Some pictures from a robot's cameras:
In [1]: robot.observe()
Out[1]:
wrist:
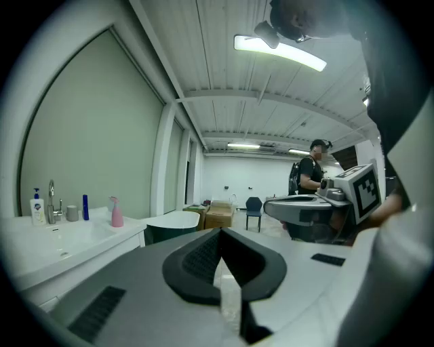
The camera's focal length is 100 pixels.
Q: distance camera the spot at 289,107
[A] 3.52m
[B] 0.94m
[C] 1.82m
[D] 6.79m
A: C
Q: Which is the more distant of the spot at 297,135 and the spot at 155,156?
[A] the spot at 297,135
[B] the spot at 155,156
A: A
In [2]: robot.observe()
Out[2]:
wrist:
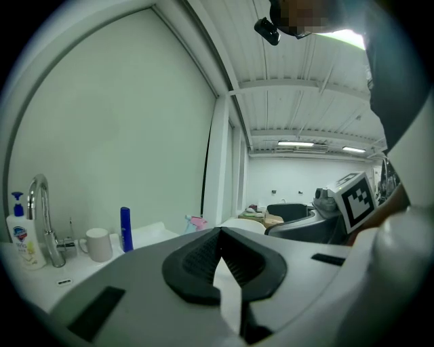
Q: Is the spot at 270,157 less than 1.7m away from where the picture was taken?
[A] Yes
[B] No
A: B
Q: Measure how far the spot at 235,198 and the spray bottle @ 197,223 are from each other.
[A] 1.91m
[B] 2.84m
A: A
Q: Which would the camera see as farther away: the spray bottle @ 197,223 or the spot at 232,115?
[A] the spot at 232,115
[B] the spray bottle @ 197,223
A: A
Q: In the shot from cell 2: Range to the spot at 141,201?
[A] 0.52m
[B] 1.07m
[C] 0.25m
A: A
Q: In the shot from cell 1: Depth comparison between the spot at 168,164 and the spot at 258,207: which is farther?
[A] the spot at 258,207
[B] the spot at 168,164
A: A
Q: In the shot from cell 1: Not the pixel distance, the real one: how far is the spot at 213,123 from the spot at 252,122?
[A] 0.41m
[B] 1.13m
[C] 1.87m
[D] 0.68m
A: B
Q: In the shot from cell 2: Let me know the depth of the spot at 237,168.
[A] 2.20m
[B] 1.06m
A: A
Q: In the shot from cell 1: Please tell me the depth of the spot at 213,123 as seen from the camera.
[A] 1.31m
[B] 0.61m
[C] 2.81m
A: C
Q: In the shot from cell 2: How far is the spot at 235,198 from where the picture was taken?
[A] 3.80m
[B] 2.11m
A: B
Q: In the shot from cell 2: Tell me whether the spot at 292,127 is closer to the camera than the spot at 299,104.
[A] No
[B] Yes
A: A
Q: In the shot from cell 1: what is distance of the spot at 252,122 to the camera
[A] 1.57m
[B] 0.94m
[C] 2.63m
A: C
